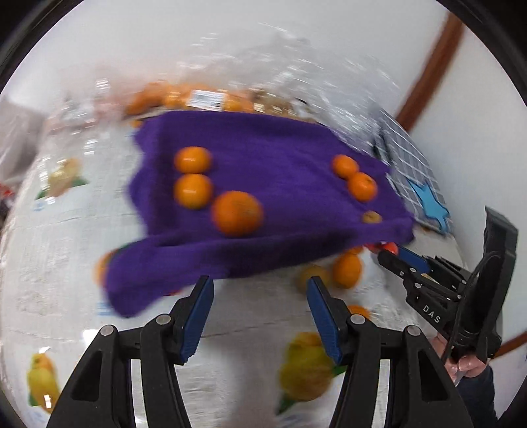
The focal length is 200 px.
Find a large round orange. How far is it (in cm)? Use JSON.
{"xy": [236, 211], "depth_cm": 16.4}
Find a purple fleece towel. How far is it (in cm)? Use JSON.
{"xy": [279, 159], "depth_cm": 26.7}
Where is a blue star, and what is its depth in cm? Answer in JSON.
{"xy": [432, 208], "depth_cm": 32.4}
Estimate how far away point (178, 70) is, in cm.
25.8
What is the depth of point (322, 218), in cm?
22.9
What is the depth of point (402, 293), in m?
0.209
